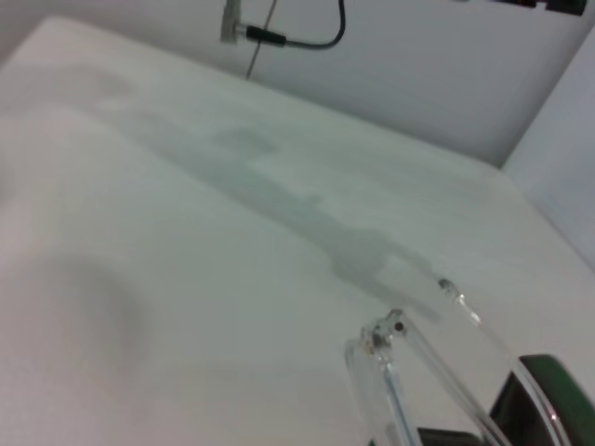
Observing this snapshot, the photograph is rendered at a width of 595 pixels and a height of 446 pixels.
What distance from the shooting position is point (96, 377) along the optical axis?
25.9 cm

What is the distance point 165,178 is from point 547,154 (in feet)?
1.687

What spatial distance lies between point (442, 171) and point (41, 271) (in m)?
0.508

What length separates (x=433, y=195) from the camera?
62.0 centimetres

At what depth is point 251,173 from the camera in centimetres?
49.1

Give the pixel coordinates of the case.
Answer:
(561,392)

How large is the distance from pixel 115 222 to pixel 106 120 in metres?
0.137

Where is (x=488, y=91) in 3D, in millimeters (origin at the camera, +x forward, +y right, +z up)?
(738, 240, 174)

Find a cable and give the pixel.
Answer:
(306,45)

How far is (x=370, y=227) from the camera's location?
49.7 cm

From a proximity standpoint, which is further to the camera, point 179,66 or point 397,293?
point 179,66

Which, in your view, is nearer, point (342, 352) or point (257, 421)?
point (257, 421)

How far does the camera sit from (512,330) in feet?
1.468

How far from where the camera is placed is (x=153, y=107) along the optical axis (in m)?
0.514

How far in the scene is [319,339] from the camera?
1.126 feet

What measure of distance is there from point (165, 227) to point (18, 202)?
0.285ft

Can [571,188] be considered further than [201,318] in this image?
Yes

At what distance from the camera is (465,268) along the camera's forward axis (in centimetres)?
50.4

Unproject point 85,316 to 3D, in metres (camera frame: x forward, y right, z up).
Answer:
(0.286, -0.110, -0.046)
